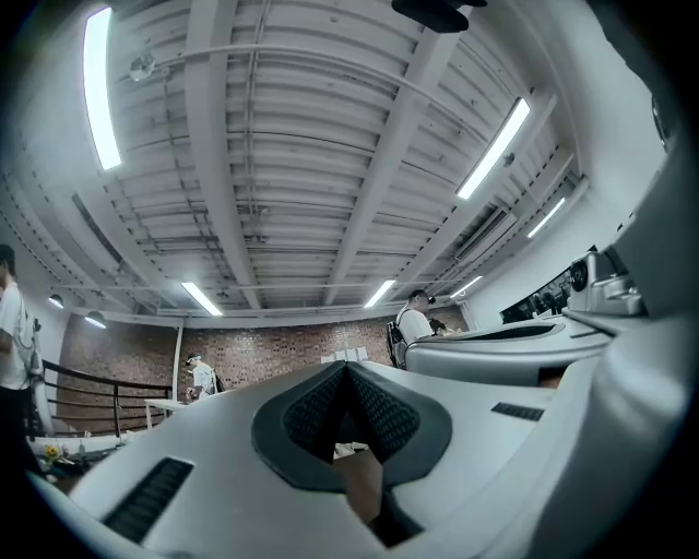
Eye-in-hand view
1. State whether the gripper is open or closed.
The gripper looks partly open, with its dark pads meeting at the far end and a gap between them nearer the camera.
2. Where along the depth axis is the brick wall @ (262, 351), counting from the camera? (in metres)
The depth is 3.22 m.
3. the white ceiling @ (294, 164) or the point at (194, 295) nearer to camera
The white ceiling @ (294, 164), by the look of it.
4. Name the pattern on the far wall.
Brickwork
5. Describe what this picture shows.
A fisheye view from a gripper looks across a large room with a beamed ceiling, strip lights and several people in white tops.
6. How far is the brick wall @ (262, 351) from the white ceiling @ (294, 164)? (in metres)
roughly 3.58 m
